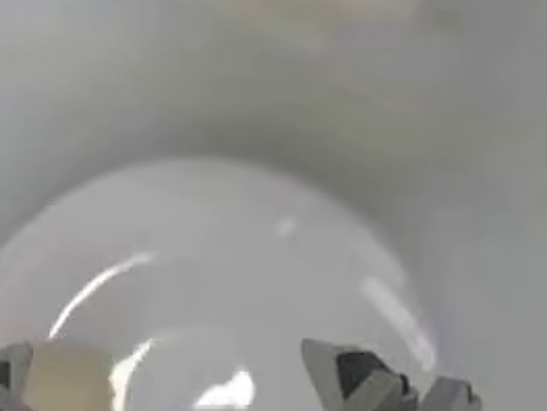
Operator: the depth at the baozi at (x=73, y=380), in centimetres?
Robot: 39.5 cm
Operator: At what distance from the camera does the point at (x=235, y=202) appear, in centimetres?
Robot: 41.2 cm
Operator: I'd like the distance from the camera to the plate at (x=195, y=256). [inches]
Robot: 16.3 in
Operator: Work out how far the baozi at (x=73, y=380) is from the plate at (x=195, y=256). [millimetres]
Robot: 104 mm
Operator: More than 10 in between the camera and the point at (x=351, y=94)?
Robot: yes
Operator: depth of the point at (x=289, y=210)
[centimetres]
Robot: 41.9 cm
